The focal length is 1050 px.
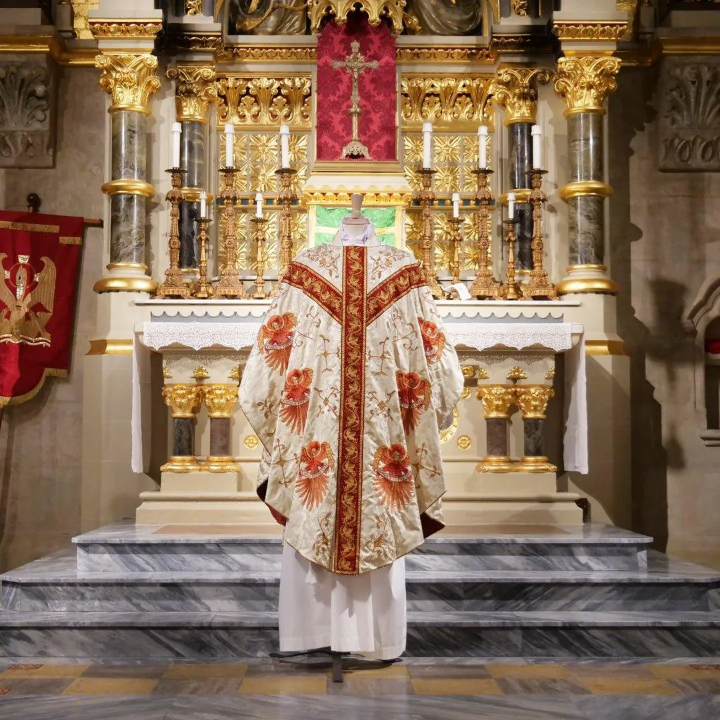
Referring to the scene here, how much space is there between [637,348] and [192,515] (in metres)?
3.71

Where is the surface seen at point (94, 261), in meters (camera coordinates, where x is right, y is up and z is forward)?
(-2.06, 0.77, 8.13)

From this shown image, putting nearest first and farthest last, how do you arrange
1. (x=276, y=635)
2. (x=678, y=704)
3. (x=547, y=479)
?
(x=678, y=704) < (x=276, y=635) < (x=547, y=479)

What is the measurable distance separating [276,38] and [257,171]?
3.37 ft

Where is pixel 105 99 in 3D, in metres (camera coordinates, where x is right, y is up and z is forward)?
(-1.95, 2.00, 8.05)

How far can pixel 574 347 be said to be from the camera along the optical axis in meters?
6.92

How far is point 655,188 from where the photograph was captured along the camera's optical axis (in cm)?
823

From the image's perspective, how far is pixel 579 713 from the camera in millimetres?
3982

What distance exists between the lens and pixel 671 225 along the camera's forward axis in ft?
26.9

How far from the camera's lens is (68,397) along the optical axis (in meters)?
8.05

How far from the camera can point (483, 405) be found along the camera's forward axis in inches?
272

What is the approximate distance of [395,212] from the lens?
758 centimetres

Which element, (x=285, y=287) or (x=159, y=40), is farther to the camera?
(x=159, y=40)

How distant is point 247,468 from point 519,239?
8.95ft

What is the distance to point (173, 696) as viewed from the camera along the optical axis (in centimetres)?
420

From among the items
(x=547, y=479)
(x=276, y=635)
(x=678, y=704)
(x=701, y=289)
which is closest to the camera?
(x=678, y=704)

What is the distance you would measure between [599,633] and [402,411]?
144 centimetres

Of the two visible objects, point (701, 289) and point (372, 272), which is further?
point (701, 289)

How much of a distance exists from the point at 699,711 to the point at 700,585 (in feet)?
4.36

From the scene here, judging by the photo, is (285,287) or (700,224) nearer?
(285,287)

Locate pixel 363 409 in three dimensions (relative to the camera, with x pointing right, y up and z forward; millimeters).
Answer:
(13, -217, 4637)

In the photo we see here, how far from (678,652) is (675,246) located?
406 centimetres

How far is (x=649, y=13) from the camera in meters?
8.30
